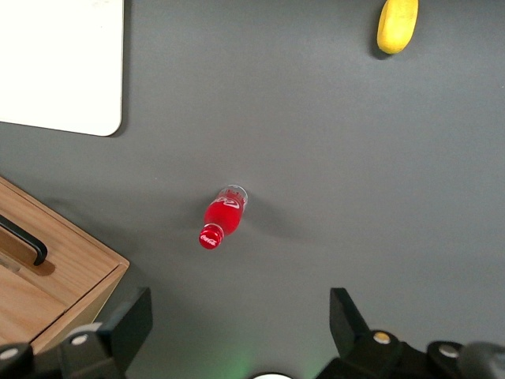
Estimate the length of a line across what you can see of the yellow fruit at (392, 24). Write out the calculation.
Real span: about 5.1 cm
Edges: (378, 22), (414, 29)
Span in pixels = sqrt((414 - 378)^2 + (29 - 22)^2) = 37 px
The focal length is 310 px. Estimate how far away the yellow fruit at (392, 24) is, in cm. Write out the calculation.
Depth = focal length * real span / span in pixels = 310 * 5.1 / 37 = 42.7 cm
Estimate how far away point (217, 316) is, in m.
0.623
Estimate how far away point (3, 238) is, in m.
0.460
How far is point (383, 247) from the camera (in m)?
0.561
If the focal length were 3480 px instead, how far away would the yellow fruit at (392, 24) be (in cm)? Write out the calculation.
Depth = focal length * real span / span in pixels = 3480 * 5.1 / 37 = 479.7 cm
